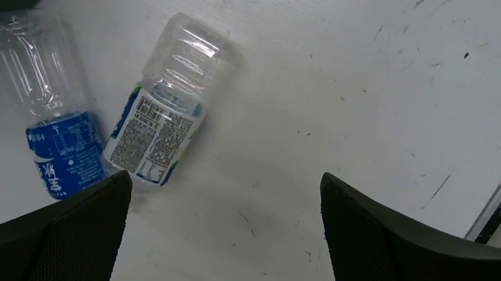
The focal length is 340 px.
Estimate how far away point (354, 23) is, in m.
0.318
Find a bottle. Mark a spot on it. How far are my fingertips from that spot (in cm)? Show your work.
Where the fingertips would meet: pixel (224, 179), depth ≈ 14.9 cm
Bottle: pixel (27, 41), depth ≈ 29.7 cm
Forward = object depth - fingertip depth = 29.7 - 14.9 = 14.8 cm
Right of the fingertips ≈ -18.1 cm
Down from the fingertips ≈ -10.5 cm
Total distance = sqrt(forward^2 + right^2 + down^2) = sqrt(14.8^2 + (-18.1)^2 + (-10.5)^2) = 25.6 cm
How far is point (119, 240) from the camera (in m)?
0.134
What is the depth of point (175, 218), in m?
0.377
